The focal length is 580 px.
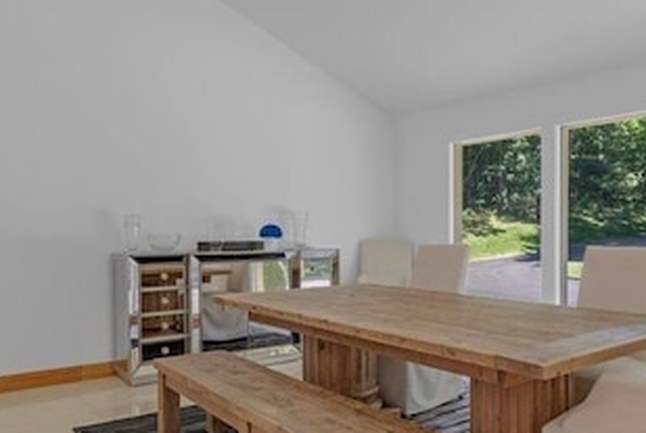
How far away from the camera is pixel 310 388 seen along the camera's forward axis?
8.00 ft

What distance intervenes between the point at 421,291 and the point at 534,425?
1.38m

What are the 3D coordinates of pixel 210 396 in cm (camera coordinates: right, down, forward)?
(-44, 74, 251)

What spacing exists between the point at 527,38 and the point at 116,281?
3.40 meters

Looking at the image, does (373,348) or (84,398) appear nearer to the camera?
(373,348)

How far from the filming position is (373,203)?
5873mm

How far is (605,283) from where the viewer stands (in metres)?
2.70

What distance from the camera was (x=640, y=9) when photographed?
126 inches

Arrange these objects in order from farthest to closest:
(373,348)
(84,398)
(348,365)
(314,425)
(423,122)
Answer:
(423,122) → (84,398) → (348,365) → (373,348) → (314,425)

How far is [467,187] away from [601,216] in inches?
57.0

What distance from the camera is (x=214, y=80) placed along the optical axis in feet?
16.6

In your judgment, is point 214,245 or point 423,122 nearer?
point 214,245

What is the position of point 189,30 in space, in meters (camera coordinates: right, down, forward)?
(-0.99, -1.45, 4.95)

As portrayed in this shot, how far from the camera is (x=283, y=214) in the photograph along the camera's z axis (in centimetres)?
534

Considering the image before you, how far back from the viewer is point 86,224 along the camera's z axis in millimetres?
4544

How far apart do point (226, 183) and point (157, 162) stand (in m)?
0.56

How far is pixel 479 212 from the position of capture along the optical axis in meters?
5.16

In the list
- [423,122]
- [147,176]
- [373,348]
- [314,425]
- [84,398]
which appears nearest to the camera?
[314,425]

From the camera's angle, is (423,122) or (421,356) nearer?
(421,356)

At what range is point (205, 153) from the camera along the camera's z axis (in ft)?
16.4

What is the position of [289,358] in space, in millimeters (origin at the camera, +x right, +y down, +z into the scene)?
(-234, 1164, 4858)

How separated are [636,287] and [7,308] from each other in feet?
12.8

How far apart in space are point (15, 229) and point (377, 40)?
286cm
